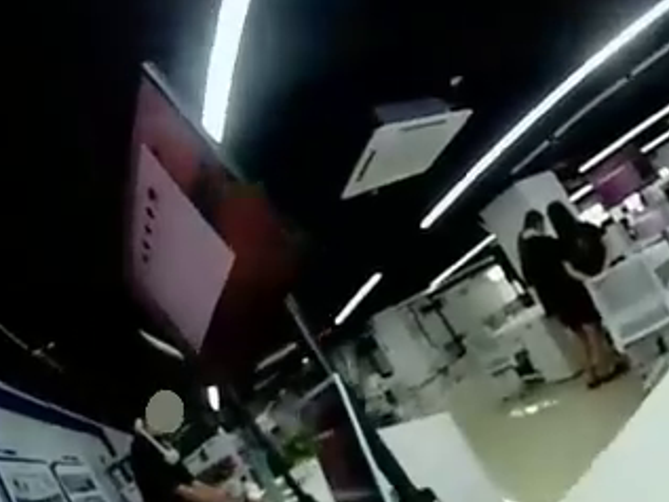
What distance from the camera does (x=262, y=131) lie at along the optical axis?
3.120 meters

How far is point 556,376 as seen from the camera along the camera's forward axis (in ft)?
12.908

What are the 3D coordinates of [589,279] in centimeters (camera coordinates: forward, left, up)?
(261.7, -167.9, -13.5)

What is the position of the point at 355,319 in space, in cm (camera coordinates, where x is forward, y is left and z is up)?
(533.3, -25.4, -82.4)

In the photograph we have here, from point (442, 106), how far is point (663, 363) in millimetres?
2492

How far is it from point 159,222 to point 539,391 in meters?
4.499

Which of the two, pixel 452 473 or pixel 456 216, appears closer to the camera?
pixel 452 473

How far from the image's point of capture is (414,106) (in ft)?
10.400

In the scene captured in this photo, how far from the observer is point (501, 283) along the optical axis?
196.26 inches

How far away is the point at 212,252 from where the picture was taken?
605 mm

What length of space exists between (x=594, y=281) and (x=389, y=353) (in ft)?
9.669

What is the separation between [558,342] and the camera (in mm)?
3846

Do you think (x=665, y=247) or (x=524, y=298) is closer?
(x=665, y=247)

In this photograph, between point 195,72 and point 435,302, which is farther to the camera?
point 435,302

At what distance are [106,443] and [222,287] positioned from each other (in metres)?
5.213

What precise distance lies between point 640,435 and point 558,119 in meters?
5.277

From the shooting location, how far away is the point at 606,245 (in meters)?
2.829

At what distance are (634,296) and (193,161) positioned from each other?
9.347 ft

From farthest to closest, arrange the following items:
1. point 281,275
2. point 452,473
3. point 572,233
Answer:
point 572,233 > point 452,473 > point 281,275

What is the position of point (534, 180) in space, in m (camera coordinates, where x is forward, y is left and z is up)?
(5.535, -2.603, 1.047)

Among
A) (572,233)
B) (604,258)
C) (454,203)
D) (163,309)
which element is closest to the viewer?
(163,309)

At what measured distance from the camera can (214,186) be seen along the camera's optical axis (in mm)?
530

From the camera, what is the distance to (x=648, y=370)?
8.273 feet
